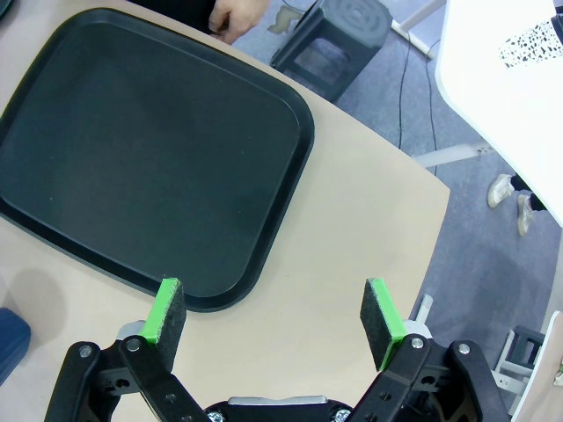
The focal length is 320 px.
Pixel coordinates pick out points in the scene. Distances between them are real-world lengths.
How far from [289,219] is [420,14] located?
5.226ft

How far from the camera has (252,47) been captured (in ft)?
4.008

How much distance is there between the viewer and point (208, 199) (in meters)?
0.326

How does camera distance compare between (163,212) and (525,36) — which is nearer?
(163,212)

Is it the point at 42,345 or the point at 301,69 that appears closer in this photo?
the point at 42,345

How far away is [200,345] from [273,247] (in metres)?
0.136

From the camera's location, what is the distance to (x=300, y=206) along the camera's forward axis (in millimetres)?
361

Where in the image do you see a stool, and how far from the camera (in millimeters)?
(345, 40), 958 millimeters

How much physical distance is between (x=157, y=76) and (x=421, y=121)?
1.522m

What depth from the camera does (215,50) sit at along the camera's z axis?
0.322 metres

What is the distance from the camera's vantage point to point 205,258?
12.72 inches

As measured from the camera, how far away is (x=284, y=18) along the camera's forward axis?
4.144 ft

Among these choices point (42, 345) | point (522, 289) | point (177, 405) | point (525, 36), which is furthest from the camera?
point (522, 289)

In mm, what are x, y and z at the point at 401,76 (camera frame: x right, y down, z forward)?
(630, -751, 1488)

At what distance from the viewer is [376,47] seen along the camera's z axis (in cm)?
95.9

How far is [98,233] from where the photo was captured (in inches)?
11.41

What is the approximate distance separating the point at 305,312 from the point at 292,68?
1120mm

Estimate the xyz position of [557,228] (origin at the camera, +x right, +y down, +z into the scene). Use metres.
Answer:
(2.316, 0.078, 1.955)
